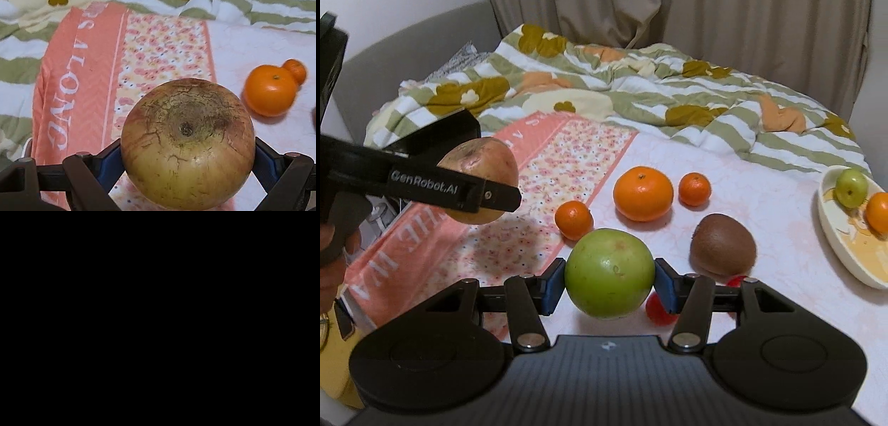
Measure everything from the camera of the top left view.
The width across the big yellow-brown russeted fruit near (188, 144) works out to 6 cm.
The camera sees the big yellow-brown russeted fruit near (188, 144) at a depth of 11 cm.
